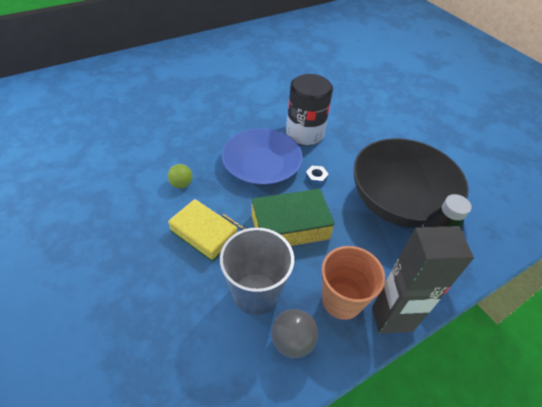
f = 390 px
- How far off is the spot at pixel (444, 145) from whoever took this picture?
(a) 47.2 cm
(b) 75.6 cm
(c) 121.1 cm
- (b) 75.6 cm
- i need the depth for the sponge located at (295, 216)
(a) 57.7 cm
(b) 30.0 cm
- (a) 57.7 cm
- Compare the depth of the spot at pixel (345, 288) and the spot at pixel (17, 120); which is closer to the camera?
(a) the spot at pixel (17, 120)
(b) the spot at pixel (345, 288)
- (b) the spot at pixel (345, 288)
